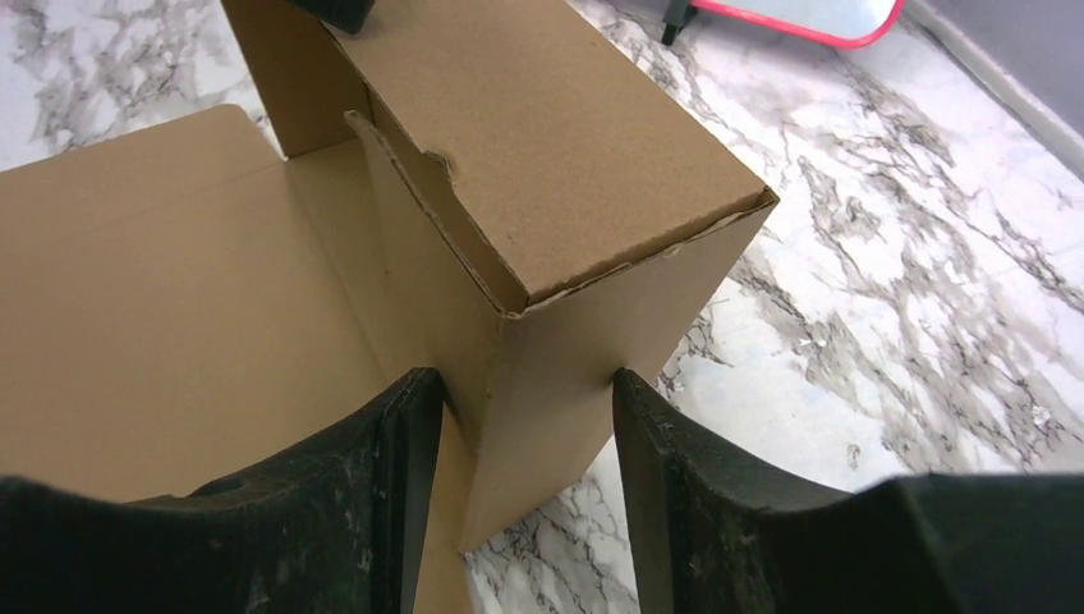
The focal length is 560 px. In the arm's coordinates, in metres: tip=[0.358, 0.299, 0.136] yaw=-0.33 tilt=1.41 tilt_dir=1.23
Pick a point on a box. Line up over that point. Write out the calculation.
Box: at (570, 214)
Spot straight below the gripper: (525, 380)
Error right in the image ≈ 0.007 m
Error up in the image ≈ 0.004 m
Image right, in the arm's axes = (cos(yaw), sin(yaw)) = (cos(-0.33), sin(-0.33)) = (0.946, -0.324)
Image up, in the arm's axes = (-sin(yaw), cos(yaw)) = (0.324, 0.946)
Move = error right × image right + error up × image up = 0.007 × (0.946, -0.324) + 0.004 × (0.324, 0.946) = (0.008, 0.002) m
Goal = tip + move = (0.358, 0.299) + (0.008, 0.002) = (0.366, 0.301) m
Distance to move = √(0.008² + 0.002²) = 0.008 m
Lined up to begin with (within 0.02 m)? 0.008 < 0.02, so yes
